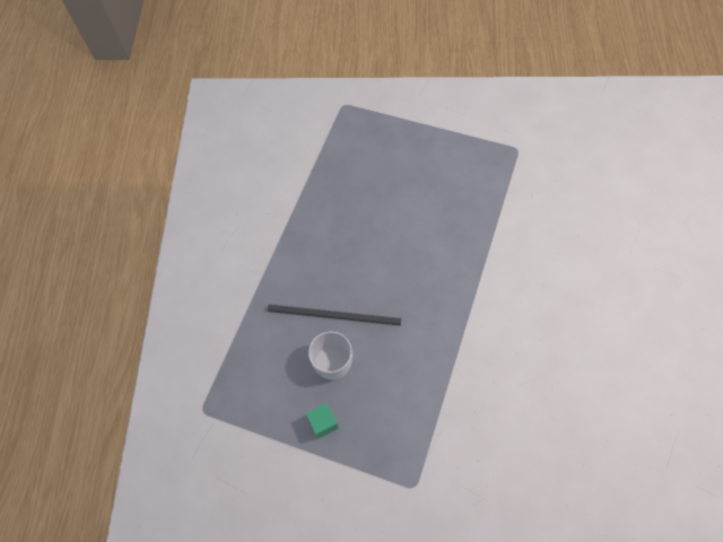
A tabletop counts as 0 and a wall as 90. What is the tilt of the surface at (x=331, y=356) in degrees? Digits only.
0

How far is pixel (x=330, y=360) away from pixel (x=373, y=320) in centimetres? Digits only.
8.3

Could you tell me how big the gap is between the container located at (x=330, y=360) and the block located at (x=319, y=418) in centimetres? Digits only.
3.6

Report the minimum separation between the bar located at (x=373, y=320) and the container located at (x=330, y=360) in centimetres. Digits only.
3.8

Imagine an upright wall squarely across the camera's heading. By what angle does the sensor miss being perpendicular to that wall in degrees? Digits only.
26

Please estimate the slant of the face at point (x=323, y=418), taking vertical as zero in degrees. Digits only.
90

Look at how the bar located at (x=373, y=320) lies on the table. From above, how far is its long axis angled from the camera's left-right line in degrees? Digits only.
7

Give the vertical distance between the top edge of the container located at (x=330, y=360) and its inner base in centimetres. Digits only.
4.3

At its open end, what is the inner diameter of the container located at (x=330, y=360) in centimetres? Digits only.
5.4

